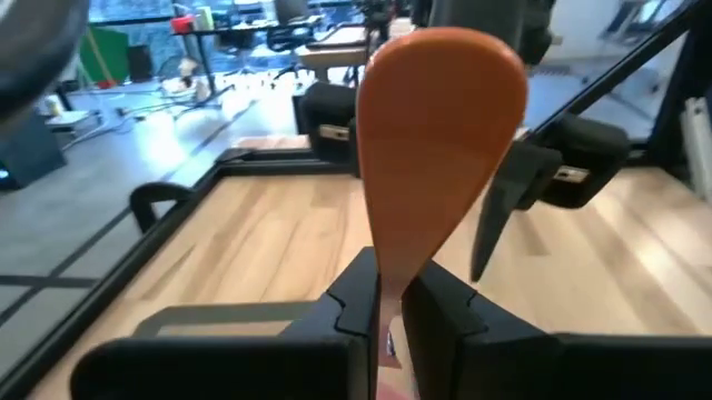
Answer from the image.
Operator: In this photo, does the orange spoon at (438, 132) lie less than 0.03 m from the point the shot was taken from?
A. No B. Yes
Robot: A
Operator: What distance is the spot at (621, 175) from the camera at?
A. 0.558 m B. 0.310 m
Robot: A
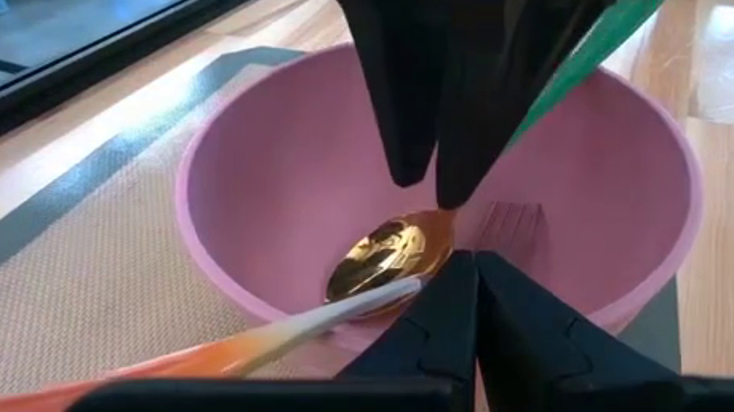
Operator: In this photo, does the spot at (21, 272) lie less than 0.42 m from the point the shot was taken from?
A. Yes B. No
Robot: A
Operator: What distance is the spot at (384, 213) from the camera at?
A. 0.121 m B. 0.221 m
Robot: B
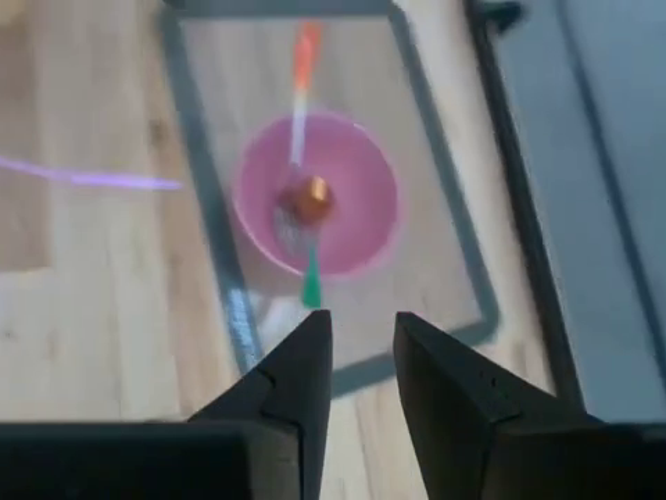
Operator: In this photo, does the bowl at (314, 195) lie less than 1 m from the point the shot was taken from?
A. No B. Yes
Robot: B
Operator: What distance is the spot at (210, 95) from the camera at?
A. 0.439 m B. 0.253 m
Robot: A
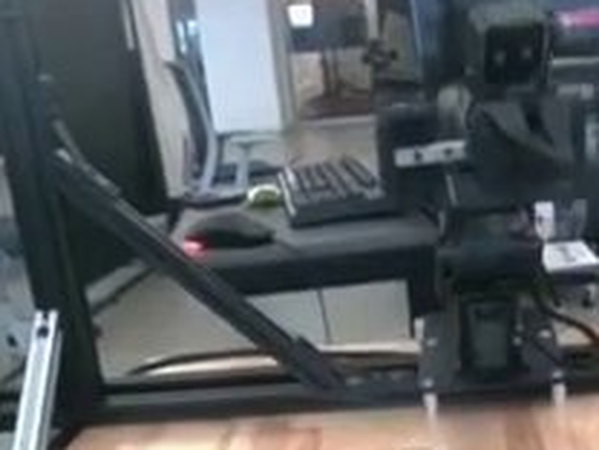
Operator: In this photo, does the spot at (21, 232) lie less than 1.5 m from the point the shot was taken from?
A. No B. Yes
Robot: B
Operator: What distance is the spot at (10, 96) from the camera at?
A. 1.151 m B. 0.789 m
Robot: B
